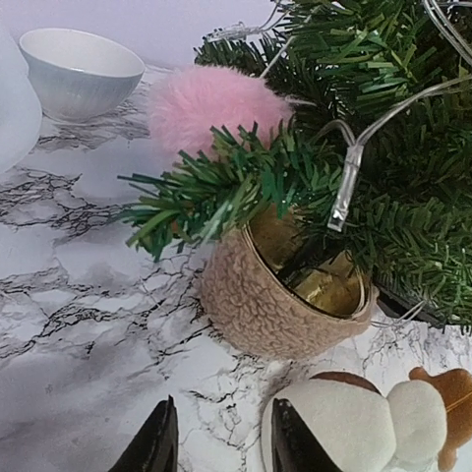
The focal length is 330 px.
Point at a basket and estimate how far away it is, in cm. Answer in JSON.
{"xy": [258, 315], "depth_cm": 17.8}
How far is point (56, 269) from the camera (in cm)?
17.7
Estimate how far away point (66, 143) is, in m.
0.252
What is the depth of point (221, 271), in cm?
19.0
